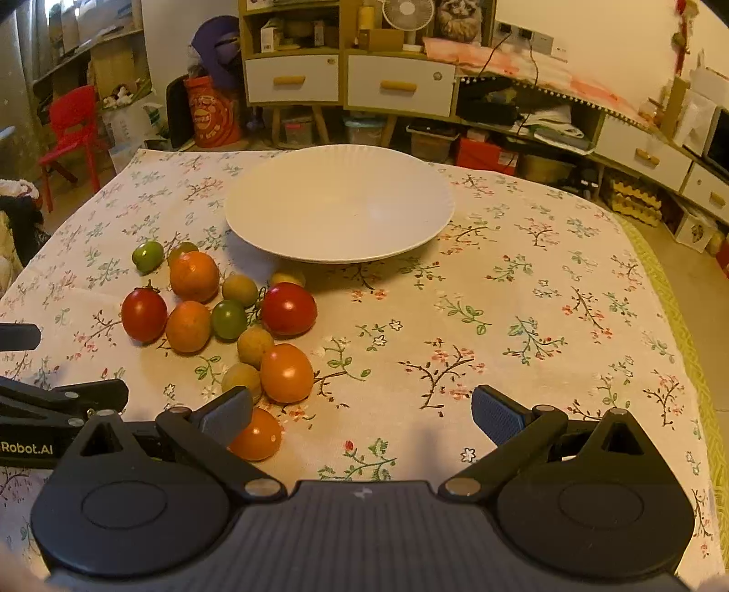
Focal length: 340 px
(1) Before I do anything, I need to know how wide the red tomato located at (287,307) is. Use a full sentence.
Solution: Measured across, the red tomato located at (287,307) comes to 38 millimetres.
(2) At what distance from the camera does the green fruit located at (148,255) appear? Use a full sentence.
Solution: From where the picture was taken, the green fruit located at (148,255) is about 273 millimetres away.
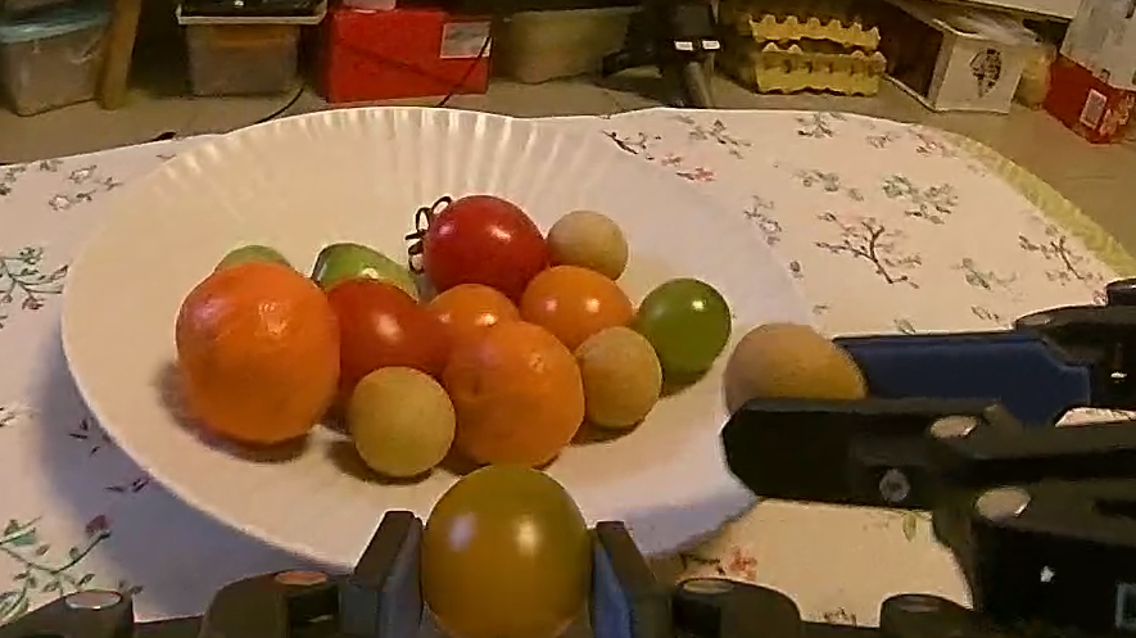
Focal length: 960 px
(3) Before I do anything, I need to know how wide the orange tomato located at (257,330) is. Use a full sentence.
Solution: Measured across, the orange tomato located at (257,330) comes to 38 millimetres.
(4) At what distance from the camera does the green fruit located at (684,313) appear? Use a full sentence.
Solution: From where the picture was taken, the green fruit located at (684,313) is about 258 millimetres away.
